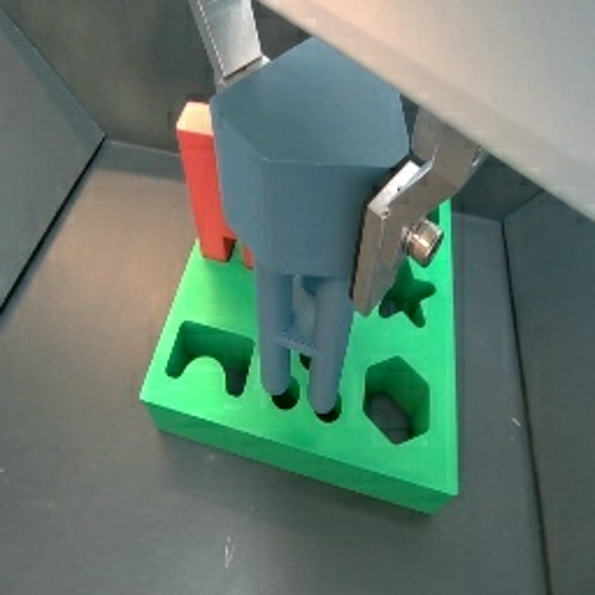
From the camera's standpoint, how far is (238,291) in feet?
1.00

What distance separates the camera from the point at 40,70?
1.376 feet

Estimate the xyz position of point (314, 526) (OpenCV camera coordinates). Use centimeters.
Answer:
(1.8, 13.1, 27.5)

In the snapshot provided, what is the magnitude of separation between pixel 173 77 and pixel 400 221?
0.37 metres

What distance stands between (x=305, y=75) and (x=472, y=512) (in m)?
0.27

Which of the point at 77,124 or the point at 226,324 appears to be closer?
the point at 226,324

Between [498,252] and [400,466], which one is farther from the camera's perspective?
[498,252]

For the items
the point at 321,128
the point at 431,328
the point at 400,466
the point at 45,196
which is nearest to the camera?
the point at 321,128

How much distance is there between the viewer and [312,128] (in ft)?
0.43

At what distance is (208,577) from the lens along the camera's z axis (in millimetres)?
259

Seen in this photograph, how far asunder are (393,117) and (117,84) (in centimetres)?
40.2

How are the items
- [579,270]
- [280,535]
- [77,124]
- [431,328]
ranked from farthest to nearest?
[77,124] > [579,270] > [431,328] > [280,535]

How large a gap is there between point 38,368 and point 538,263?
482mm

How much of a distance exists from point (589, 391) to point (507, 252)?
143mm

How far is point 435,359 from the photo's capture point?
0.28m

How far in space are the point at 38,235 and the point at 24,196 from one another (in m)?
0.03

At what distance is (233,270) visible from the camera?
0.32m

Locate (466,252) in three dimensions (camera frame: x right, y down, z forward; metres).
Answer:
(0.192, -0.037, 0.396)

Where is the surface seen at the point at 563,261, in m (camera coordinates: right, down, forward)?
(0.257, -0.025, 0.338)

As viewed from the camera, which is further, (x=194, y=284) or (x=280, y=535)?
(x=194, y=284)

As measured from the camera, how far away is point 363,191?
0.13 metres

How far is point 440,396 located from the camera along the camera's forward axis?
26.9 centimetres

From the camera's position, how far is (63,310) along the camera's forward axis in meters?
0.35
